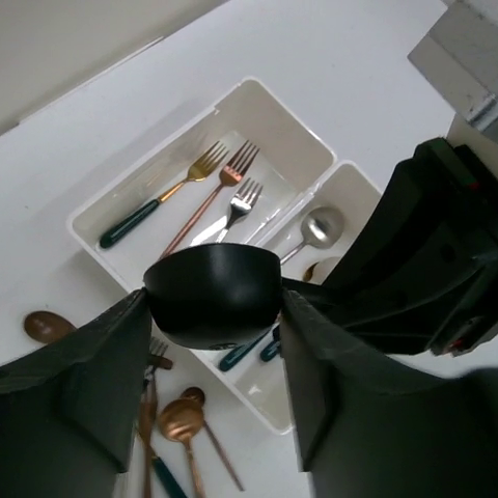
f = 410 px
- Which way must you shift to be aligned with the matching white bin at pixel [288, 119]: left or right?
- right
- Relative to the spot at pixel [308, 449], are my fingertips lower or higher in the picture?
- higher
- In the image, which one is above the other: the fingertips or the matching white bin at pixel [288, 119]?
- the matching white bin at pixel [288, 119]
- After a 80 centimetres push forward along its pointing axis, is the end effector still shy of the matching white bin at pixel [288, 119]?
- nope
